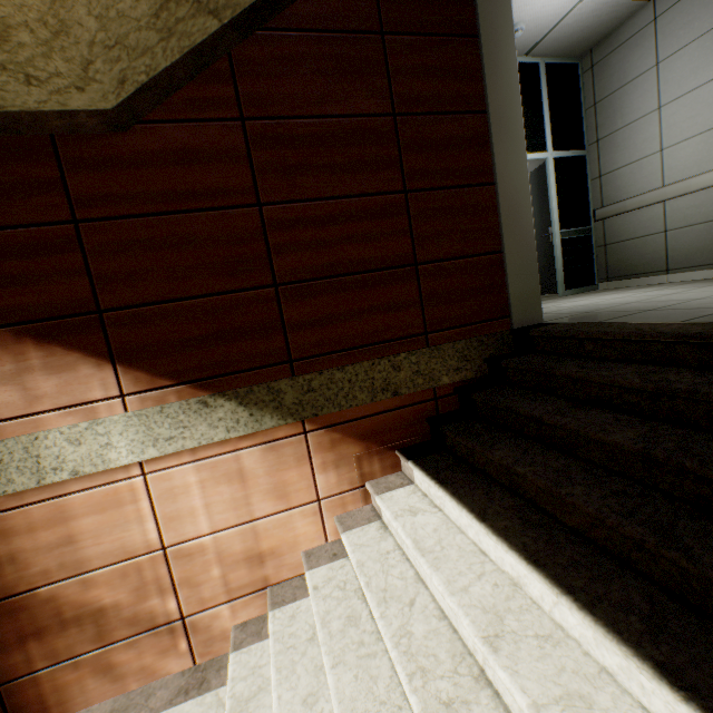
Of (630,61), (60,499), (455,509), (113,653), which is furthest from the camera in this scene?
(630,61)

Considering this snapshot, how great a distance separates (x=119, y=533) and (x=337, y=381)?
161cm

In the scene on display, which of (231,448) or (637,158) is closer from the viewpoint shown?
(231,448)

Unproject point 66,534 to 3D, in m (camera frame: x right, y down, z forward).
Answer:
(-1.70, 1.04, 2.09)

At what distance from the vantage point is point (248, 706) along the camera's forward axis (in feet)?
6.15

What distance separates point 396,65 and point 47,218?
2.33 m

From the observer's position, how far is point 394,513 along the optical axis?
2152 mm

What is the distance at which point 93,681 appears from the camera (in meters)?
2.20

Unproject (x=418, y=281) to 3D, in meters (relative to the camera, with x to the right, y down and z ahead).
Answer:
(0.45, -0.54, 2.57)

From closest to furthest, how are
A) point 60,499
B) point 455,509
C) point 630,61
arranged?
point 455,509 < point 60,499 < point 630,61

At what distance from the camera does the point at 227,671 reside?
2.28 metres

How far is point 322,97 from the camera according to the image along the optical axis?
2.28m

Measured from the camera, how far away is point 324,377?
241 centimetres

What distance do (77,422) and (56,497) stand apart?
449mm

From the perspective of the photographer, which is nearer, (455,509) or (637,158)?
(455,509)

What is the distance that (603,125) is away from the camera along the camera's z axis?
498cm

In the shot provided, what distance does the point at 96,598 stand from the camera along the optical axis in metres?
2.16

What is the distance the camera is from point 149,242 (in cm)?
208

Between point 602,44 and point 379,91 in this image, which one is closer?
point 379,91

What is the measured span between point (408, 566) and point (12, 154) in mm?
3038

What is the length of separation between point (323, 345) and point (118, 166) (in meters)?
1.55

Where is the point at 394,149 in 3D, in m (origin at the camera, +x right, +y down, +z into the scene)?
(0.26, -1.41, 2.44)

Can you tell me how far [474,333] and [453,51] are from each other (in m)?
1.99
